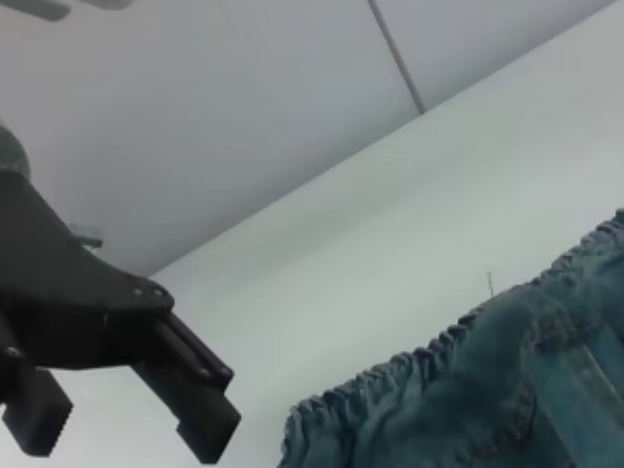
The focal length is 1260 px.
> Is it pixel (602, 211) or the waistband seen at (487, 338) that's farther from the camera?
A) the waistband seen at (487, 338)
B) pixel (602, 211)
B
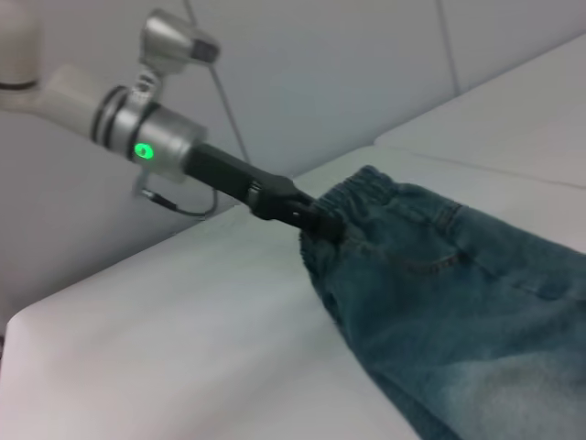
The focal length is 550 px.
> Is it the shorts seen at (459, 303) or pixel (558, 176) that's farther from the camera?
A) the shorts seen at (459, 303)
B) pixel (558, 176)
B
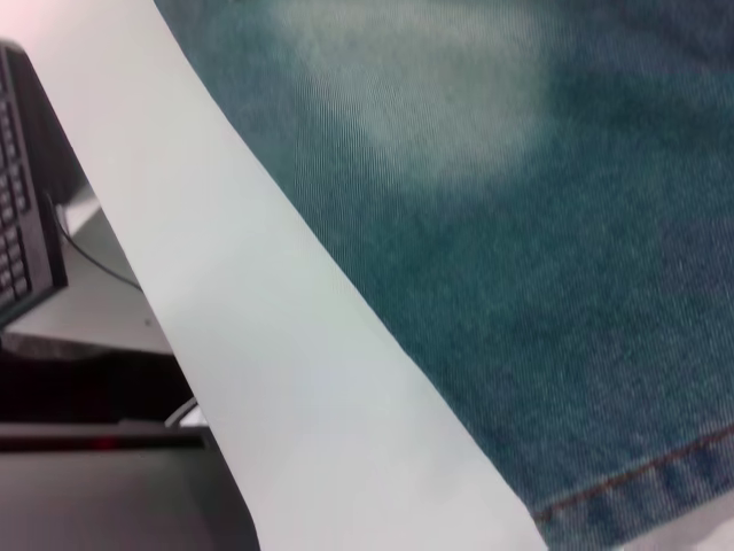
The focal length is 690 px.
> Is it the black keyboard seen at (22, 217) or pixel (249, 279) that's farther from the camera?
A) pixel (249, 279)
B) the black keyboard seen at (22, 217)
B
